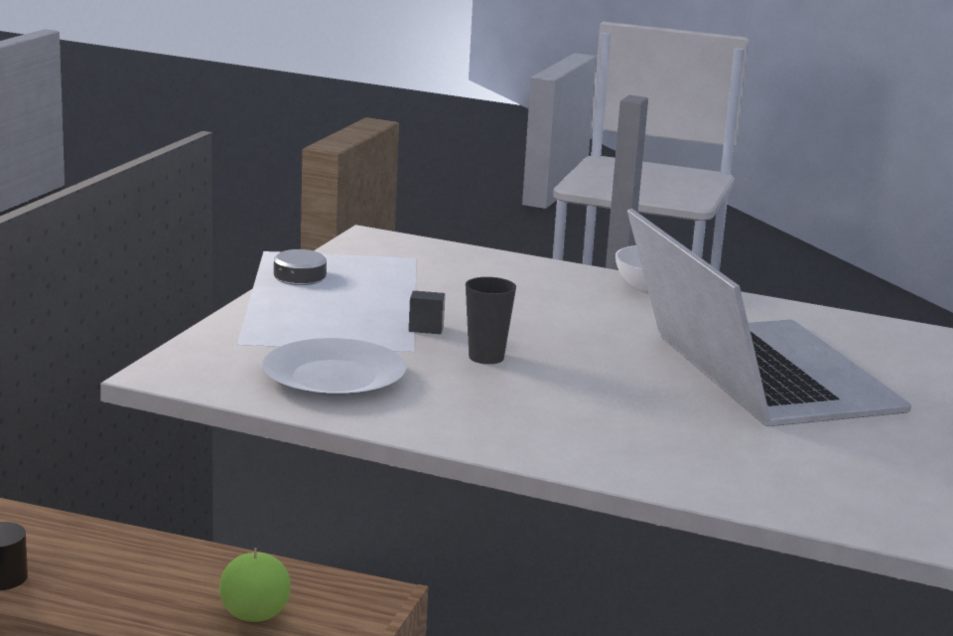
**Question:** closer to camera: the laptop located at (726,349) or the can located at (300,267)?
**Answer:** The nearer to the camera, of the laptop located at (726,349) and the can located at (300,267), is the laptop.

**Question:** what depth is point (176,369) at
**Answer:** The camera sees point (176,369) at a depth of 2.31 meters.

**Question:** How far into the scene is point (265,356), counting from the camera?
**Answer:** Point (265,356) appears at a camera distance of 2.32 meters.

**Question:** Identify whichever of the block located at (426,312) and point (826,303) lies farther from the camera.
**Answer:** Comparing how far the block located at (426,312) and point (826,303) are from the camera, the farther is point (826,303).

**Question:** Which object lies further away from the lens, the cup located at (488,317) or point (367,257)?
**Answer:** Looking at the cup located at (488,317) and point (367,257), the one further back is point (367,257).

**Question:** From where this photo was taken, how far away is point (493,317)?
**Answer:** Point (493,317) appears at a camera distance of 2.36 meters.

